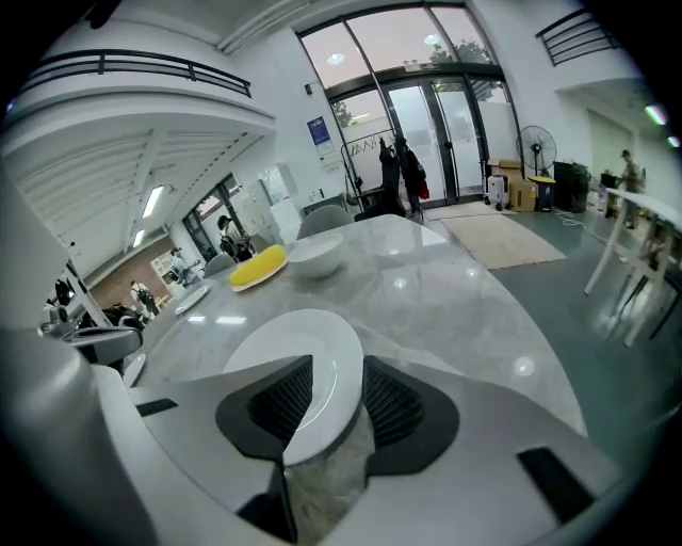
What distance is there between pixel x=408, y=327 and pixel x=352, y=219? (Unit: inches) Roughly is fine. Write numbers in words. -> twenty-seven inches
Compare the white plate near x=288, y=352 with pixel x=342, y=178: which one is closer to the camera? Write N/A for anything that's not in the picture. -> the white plate near x=288, y=352
Could you check if pixel x=445, y=250 is closer to the camera than 4 inches? -> nope
